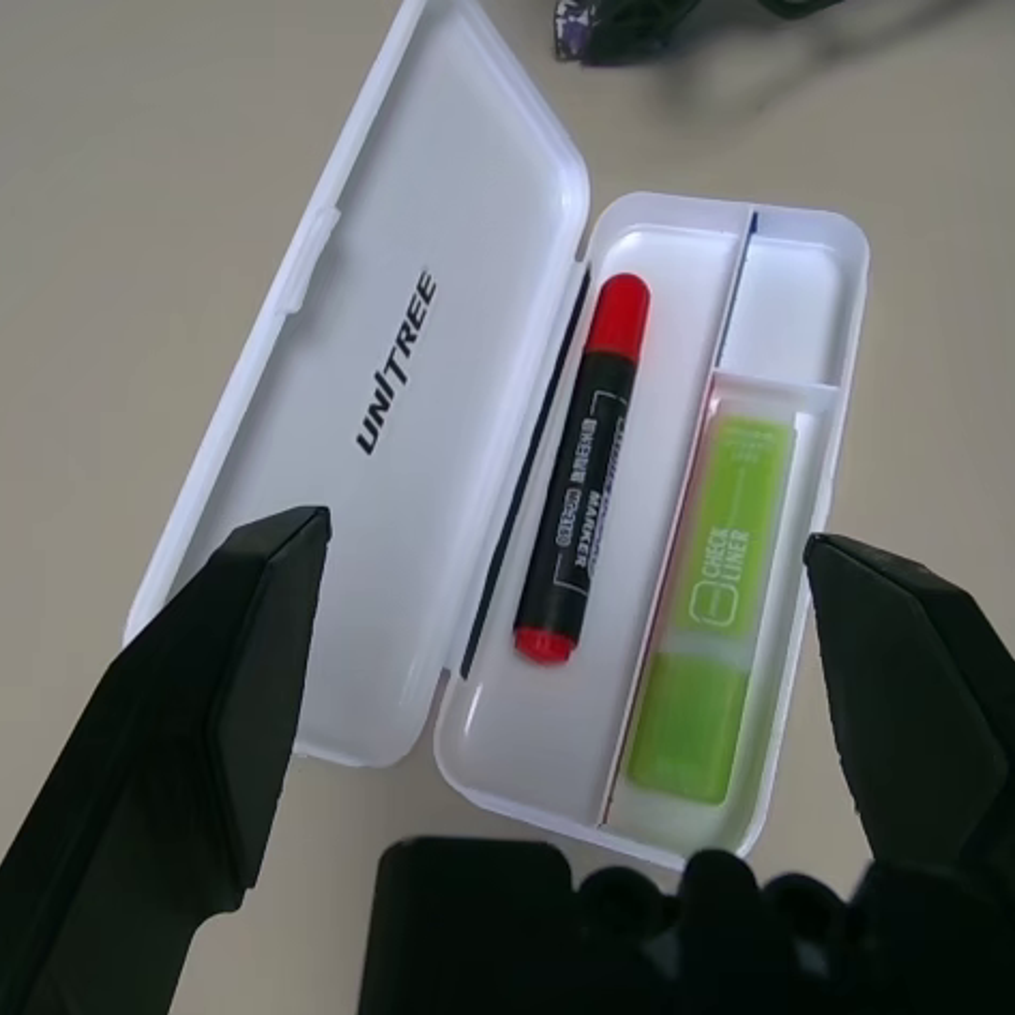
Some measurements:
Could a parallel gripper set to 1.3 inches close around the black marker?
Yes.

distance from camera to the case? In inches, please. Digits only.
8.9

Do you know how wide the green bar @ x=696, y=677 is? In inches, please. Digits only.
1.0

